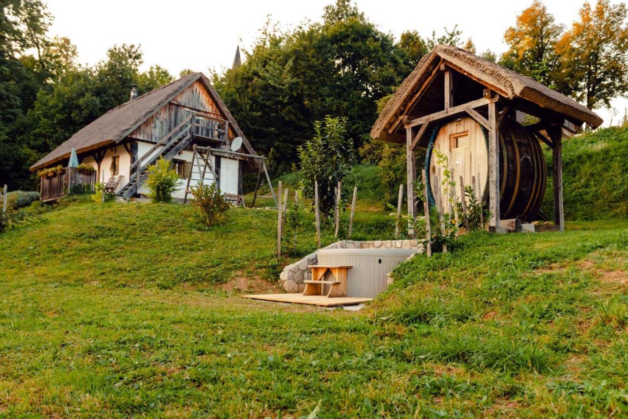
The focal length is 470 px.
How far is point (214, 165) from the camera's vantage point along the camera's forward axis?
2523 centimetres

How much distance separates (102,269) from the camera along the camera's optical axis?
1114 cm

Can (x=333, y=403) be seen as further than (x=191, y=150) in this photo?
No

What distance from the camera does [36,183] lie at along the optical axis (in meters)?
32.6

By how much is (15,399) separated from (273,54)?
108ft

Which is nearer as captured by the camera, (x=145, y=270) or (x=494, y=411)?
(x=494, y=411)

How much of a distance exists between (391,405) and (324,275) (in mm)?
6705

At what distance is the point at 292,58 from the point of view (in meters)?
32.8

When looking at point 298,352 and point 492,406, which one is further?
point 298,352

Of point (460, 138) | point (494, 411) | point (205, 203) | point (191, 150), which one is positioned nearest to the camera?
point (494, 411)

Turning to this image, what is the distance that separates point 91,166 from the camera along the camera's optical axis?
24328 mm

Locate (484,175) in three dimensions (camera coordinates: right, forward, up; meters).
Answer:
(3.65, 10.07, 0.72)

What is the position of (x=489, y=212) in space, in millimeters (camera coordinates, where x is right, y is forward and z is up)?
(3488, 9328, -58)

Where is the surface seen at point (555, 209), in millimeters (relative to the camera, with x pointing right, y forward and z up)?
(5635, 10969, -11)

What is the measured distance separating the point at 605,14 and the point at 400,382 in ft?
95.9

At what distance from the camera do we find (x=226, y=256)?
11852 mm

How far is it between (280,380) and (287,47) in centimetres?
3238

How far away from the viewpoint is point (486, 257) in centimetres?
720

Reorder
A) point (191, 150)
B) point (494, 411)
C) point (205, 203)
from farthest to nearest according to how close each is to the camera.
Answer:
point (191, 150)
point (205, 203)
point (494, 411)

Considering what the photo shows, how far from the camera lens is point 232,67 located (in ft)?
130

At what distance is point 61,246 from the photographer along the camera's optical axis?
13.1m

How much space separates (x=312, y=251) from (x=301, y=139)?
23090 mm

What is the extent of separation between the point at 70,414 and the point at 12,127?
37.6 meters
